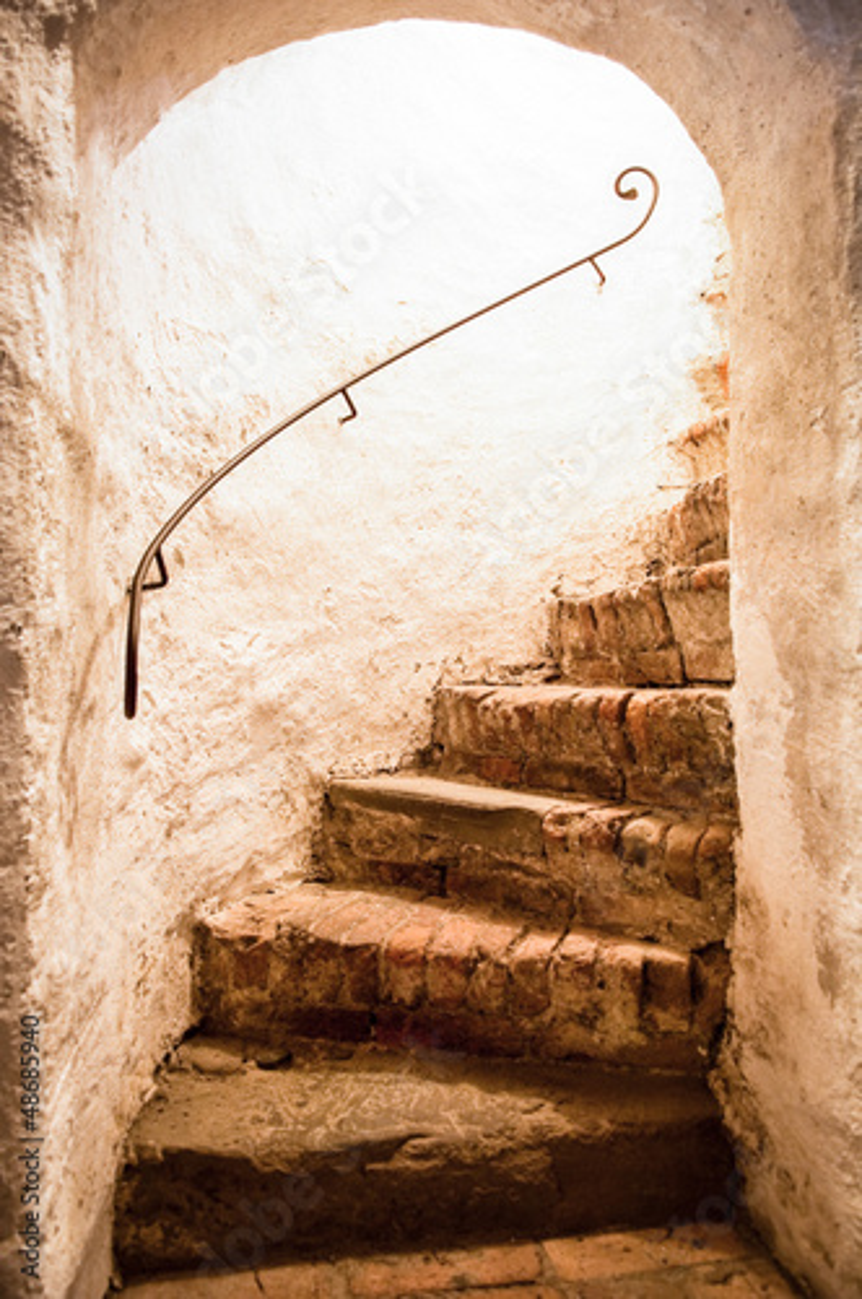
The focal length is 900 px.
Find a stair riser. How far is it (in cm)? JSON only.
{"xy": [411, 1198], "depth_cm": 159.3}
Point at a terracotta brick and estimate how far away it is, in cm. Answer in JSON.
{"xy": [601, 1256], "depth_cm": 154.7}
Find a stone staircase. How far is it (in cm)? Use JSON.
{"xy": [476, 970], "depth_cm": 179.7}
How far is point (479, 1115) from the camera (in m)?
1.66
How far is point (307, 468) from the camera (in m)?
2.48
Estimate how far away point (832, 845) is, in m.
1.38
